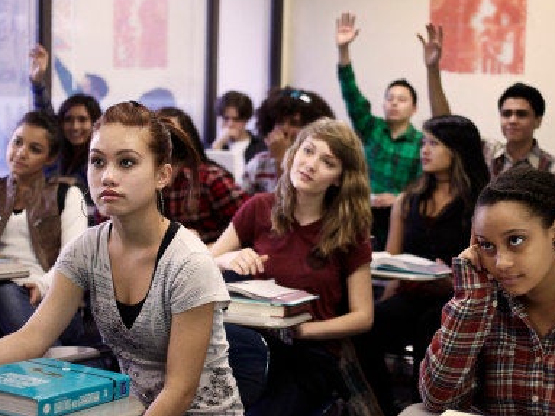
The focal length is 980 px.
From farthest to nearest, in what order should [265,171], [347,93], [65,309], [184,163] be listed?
[347,93] > [265,171] > [184,163] > [65,309]

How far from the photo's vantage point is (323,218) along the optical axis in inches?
131

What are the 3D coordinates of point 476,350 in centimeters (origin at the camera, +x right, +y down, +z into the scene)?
(40, 29, 198)

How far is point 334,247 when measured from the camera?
320 cm

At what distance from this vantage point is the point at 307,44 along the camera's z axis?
7.24 meters

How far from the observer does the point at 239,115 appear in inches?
250

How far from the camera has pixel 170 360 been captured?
2054 mm

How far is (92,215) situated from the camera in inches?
169

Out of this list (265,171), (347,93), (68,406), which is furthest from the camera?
(347,93)

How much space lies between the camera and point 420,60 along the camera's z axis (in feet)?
22.3

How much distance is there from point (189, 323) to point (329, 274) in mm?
1211

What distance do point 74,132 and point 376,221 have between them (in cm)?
155

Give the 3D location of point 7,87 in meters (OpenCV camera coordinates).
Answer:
(-1.43, -0.64, 5.27)

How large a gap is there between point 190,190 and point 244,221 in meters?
0.60

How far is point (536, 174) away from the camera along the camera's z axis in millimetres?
2016

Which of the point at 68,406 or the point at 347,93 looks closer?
the point at 68,406

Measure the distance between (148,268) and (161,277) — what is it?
5 centimetres

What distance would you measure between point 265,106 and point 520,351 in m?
3.16

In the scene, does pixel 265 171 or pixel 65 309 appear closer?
pixel 65 309

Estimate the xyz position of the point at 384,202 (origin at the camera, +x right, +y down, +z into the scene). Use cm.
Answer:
(54, -3, 496)

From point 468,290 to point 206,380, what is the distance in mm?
610

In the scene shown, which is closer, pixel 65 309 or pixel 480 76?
pixel 65 309

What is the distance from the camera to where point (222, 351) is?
7.23 ft
